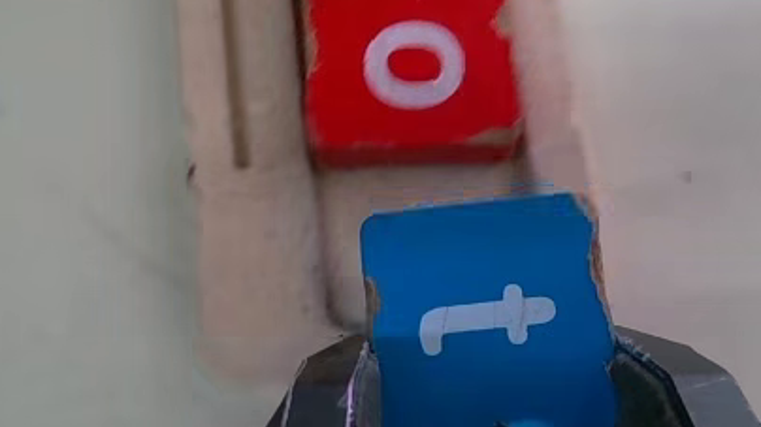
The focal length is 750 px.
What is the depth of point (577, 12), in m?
0.13
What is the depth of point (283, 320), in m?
0.11
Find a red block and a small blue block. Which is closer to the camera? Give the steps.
Red block: at (409, 57), depth ≈ 11.5 cm
Small blue block: at (490, 316), depth ≈ 9.5 cm
Compare the depths: 9.5 < 11.5
Closer: small blue block
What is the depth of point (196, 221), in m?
0.11
